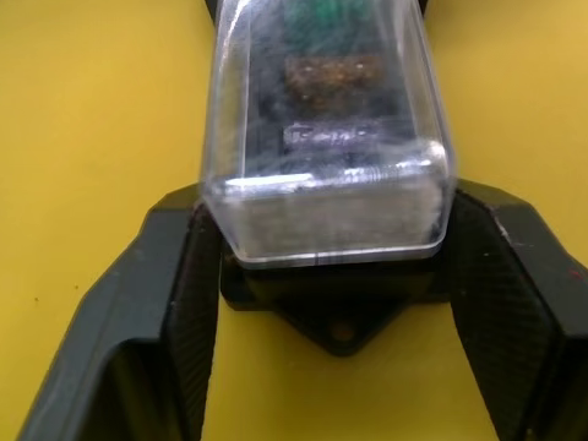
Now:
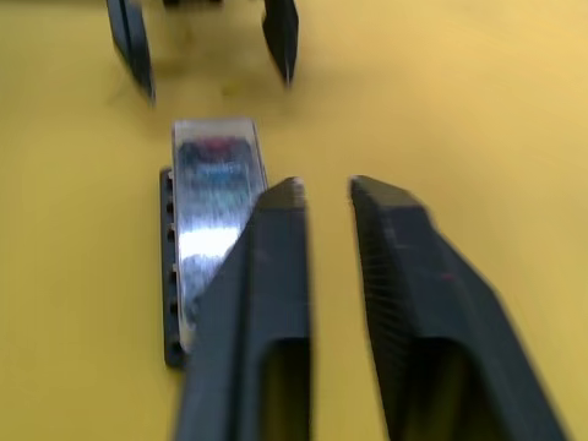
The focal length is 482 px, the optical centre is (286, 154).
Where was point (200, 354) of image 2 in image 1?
on the gripper
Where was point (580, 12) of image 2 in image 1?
out of view
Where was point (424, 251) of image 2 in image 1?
on the gripper
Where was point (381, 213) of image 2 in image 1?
on the gripper
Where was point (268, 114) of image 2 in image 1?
out of view
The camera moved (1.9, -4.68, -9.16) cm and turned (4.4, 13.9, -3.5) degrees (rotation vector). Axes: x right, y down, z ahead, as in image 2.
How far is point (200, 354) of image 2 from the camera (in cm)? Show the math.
Same point in image 1: it moves with the camera, so can't triangulate
Depth ≈ 6.0 cm
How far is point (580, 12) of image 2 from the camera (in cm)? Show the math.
Same point in image 1: out of view, so can't triangulate
Depth ≈ 39.2 cm
